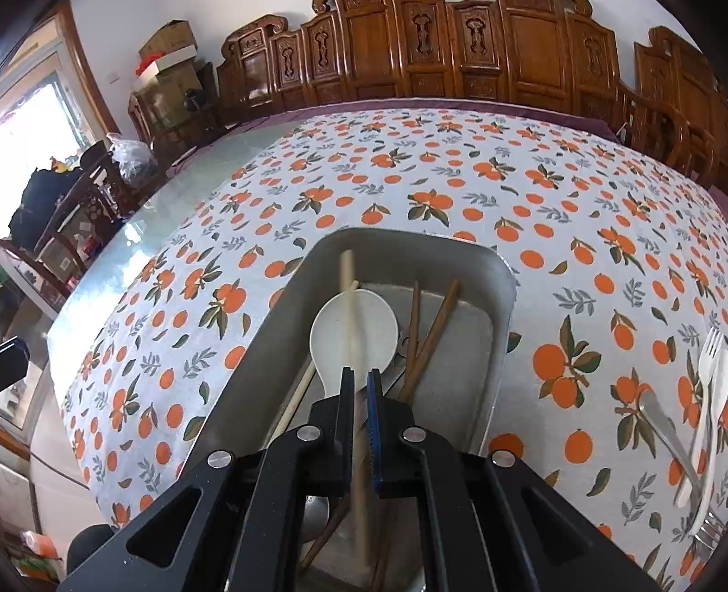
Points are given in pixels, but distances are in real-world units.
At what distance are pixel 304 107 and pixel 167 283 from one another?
134.5cm

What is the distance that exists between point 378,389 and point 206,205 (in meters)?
0.448

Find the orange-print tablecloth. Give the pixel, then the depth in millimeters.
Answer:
(408, 181), 312 millimeters

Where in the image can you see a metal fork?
(663,426)

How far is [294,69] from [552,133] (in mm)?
1332

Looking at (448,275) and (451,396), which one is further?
(448,275)

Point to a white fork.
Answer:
(707,361)

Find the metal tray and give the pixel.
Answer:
(503, 292)

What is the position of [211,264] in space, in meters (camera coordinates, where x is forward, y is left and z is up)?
(0.293, 0.174, 0.037)

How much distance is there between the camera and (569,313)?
6.68 inches

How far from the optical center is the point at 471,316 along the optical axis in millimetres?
184

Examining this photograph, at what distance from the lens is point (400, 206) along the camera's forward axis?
0.281 m

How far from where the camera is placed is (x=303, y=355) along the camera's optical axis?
188mm

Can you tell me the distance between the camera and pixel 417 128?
16.68 inches

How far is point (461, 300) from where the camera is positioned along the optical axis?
191 millimetres

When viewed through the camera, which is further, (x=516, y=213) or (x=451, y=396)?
(x=516, y=213)

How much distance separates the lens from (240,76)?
4.006 ft

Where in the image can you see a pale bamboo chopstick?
[349, 292]

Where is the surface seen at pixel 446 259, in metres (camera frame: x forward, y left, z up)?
(0.172, -0.051, 0.023)

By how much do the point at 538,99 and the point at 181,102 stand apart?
1862 mm

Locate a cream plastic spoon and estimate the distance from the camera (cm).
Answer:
(329, 338), 17.2 cm

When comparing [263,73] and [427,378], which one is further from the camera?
[263,73]

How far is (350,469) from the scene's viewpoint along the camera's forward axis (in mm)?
69
